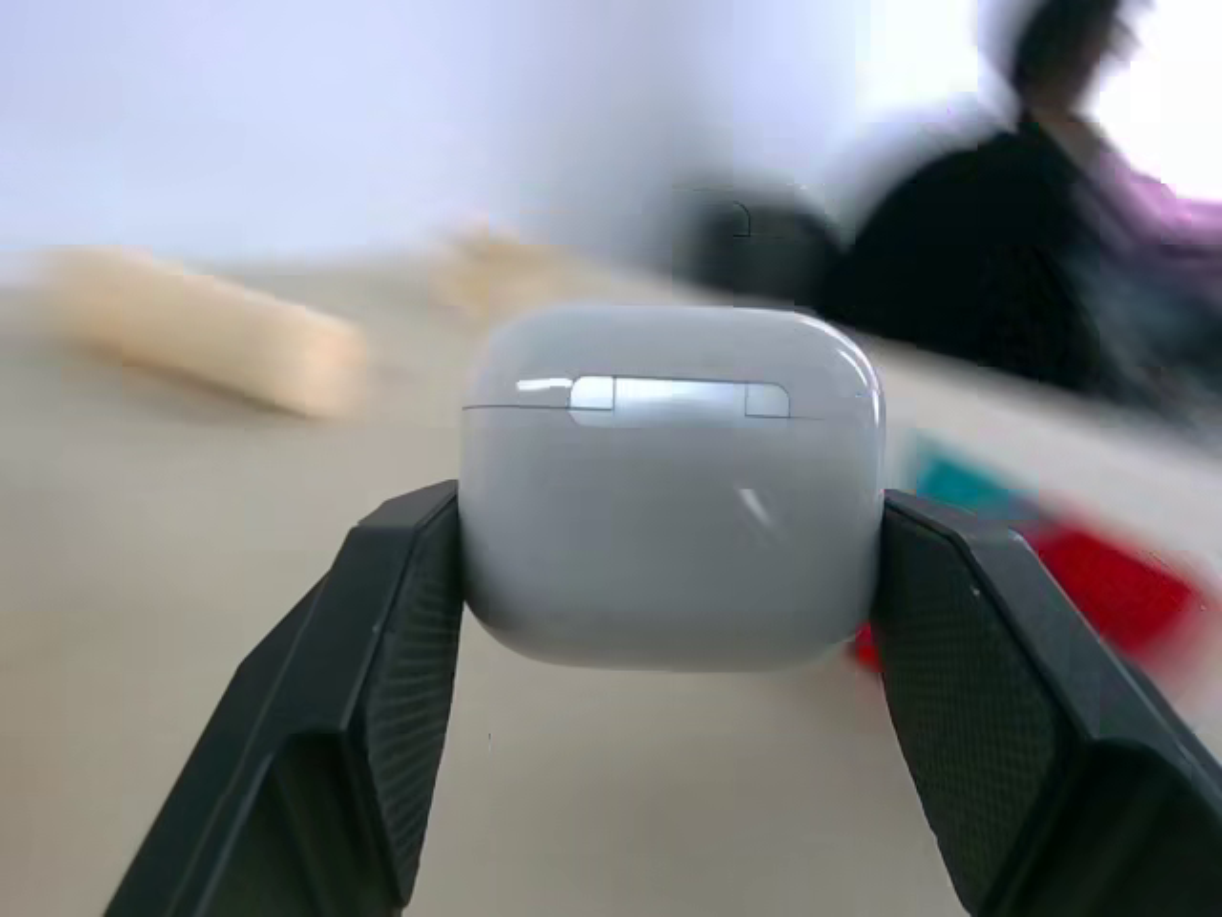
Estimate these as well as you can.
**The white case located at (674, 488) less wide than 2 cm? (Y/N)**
N

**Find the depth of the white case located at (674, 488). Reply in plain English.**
The depth is 8.8 cm.

